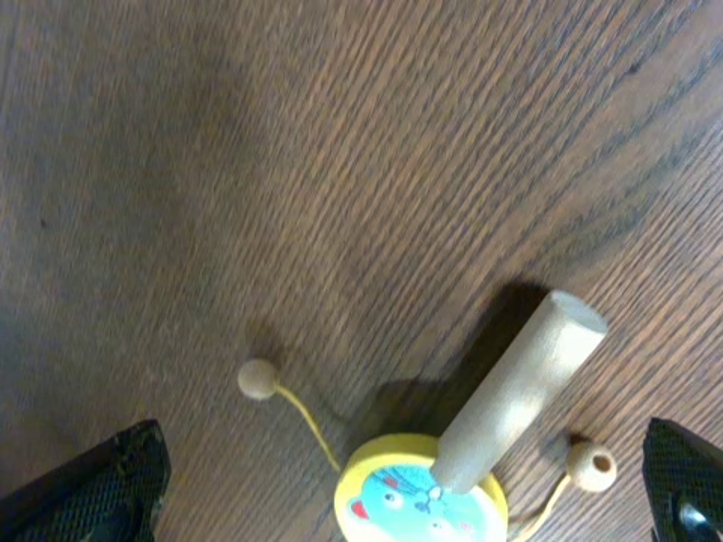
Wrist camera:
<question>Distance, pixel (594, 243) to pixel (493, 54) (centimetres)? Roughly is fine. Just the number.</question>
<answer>5</answer>
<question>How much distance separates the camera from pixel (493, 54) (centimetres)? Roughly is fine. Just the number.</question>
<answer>11</answer>
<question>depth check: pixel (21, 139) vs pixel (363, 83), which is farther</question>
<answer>pixel (21, 139)</answer>
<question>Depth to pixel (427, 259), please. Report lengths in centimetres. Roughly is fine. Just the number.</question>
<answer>13</answer>
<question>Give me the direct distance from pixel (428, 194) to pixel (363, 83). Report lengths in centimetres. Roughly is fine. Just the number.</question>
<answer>3</answer>
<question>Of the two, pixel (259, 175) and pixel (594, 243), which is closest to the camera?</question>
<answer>pixel (594, 243)</answer>
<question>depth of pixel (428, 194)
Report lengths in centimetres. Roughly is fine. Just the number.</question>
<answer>12</answer>
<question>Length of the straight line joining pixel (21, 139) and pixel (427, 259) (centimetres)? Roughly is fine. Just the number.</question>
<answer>13</answer>
